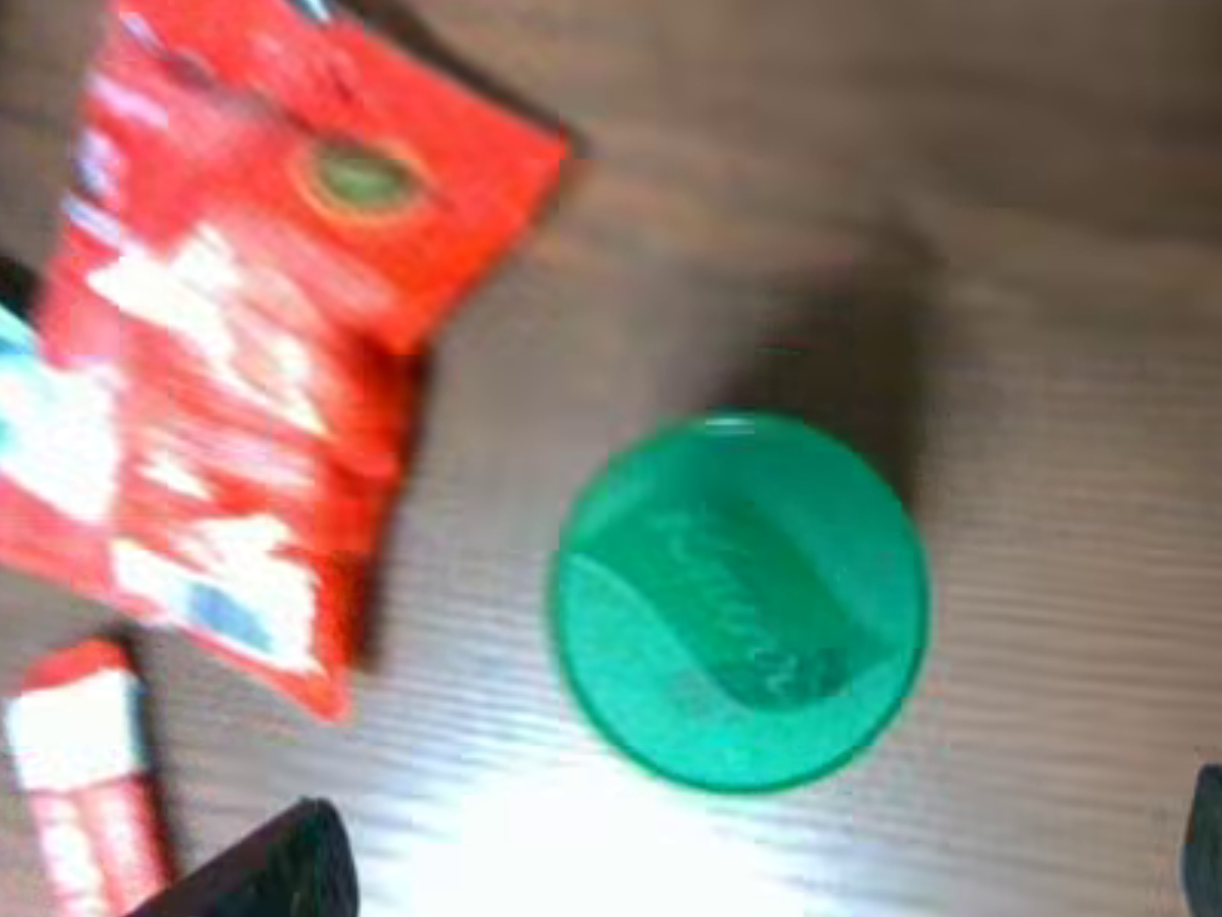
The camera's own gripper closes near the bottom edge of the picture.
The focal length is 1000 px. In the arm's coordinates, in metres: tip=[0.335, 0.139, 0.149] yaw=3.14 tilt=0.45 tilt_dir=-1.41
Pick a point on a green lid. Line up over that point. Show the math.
Green lid: at (737, 576)
Going straight down, the gripper lands at: (780, 728)
Gap right in the image ≈ -0.007 m
Gap up in the image ≈ 0.025 m
Image right, in the arm's axes = (cos(yaw), sin(yaw)) = (cos(3.14), sin(3.14)) = (-1.000, 0.002)
Image up, in the arm's axes = (-sin(yaw), cos(yaw)) = (-0.002, -1.000)
Move = gap right · image right + gap up · image up = -0.007 · (-1.000, 0.002) + 0.025 · (-0.002, -1.000) = (0.007, -0.025) m
Goal = tip + move = (0.335, 0.139) + (0.007, -0.025) = (0.342, 0.114) m
Distance to move = √(0.007² + (-0.025)²) = 0.026 m
Already lined up (within 0.02 m)? 0.026 ≥ 0.02, so no
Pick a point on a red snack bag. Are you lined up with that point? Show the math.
Red snack bag: at (310, 187)
Going straight down, the gripper lands at: (780, 728)
Gap right in the image ≈ -0.107 m
Gap up in the image ≈ 0.108 m
Image right, in the arm's axes = (cos(yaw), sin(yaw)) = (cos(3.14), sin(3.14)) = (-1.000, 0.002)
Image up, in the arm's axes = (-sin(yaw), cos(yaw)) = (-0.002, -1.000)
Move = gap right · image right + gap up · image up = -0.107 · (-1.000, 0.002) + 0.108 · (-0.002, -1.000) = (0.107, -0.108) m
Goal = tip + move = (0.335, 0.139) + (0.107, -0.108) = (0.442, 0.031) m
Distance to move = √(0.107² + (-0.108)²) = 0.152 m
Lined up (within 0.02 m)? 0.152 ≥ 0.02, so no
